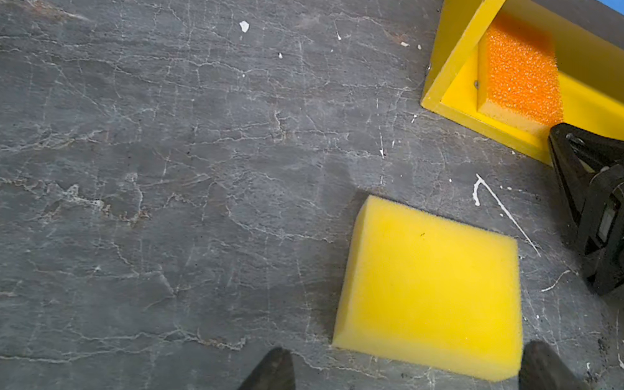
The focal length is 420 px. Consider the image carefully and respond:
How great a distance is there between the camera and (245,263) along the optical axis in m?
0.242

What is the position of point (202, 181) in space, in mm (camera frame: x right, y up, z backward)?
(-58, 9, -257)

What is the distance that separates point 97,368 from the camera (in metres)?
0.213

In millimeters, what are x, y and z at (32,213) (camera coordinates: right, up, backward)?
(-128, -5, -237)

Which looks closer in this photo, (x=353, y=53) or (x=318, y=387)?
(x=318, y=387)

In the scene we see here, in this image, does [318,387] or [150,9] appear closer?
[318,387]

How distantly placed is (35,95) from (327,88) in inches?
6.48

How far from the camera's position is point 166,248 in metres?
0.239

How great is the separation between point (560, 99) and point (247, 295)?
10.90 inches

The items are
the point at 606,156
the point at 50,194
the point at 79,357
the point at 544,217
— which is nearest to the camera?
the point at 79,357

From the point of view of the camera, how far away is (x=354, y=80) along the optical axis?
0.313 metres

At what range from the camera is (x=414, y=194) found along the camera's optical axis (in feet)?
0.915

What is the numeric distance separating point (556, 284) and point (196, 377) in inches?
8.79

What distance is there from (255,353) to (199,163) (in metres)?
0.104

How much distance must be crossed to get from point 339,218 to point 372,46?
0.149 metres

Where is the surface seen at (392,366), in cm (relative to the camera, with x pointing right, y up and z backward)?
(4.5, -8.5, -23.1)

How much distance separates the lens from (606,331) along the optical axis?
0.847 feet

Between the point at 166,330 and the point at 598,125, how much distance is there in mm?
361

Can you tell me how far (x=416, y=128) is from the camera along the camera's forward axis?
304 mm

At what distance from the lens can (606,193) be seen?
0.206m

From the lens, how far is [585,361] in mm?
248

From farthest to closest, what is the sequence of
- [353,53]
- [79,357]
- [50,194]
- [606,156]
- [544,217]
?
[353,53], [544,217], [606,156], [50,194], [79,357]

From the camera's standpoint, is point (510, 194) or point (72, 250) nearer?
point (72, 250)
